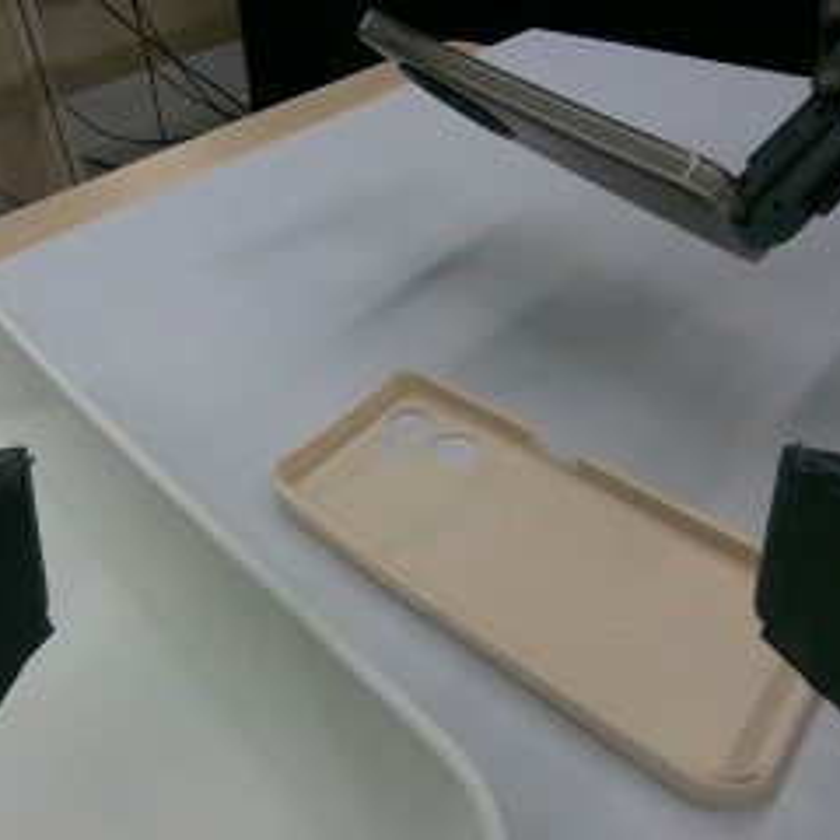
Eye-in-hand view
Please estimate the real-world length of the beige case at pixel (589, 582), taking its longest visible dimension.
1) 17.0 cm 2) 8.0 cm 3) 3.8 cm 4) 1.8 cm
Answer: 1
